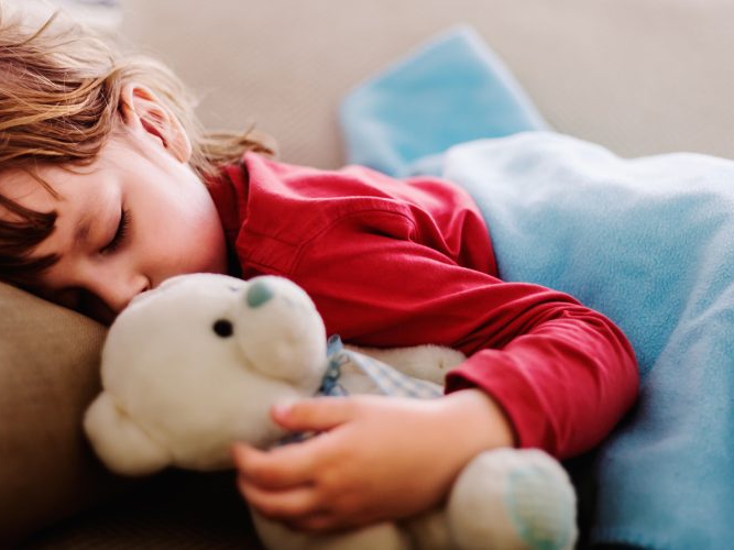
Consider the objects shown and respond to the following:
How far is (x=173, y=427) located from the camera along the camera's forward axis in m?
0.45

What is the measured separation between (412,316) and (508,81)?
2.11 feet

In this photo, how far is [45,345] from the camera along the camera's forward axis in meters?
0.53

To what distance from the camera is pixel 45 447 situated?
49 centimetres

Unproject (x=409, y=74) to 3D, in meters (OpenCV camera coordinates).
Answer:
(0.07, -0.33, 1.14)

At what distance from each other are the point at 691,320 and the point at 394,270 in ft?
0.82

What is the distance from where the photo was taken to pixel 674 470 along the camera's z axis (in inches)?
19.3

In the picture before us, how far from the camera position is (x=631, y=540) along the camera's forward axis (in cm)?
47

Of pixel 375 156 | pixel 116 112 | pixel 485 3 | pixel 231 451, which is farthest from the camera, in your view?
pixel 485 3

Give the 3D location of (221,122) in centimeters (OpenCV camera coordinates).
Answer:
(-22, -23, 107)

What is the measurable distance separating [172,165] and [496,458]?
458 mm

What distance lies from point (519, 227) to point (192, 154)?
39cm

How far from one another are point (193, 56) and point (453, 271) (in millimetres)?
727

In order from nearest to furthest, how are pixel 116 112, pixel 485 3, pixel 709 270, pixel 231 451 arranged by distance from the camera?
1. pixel 231 451
2. pixel 709 270
3. pixel 116 112
4. pixel 485 3

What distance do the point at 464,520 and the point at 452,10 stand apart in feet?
3.41

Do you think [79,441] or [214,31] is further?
[214,31]

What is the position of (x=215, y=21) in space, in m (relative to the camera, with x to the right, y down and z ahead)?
(-0.26, -0.43, 1.19)

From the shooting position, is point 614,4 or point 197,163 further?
point 614,4

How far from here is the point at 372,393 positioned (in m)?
0.51

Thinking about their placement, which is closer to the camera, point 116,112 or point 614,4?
point 116,112

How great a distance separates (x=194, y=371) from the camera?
17.7 inches

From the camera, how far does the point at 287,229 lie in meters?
0.64

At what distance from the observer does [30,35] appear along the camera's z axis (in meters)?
0.75
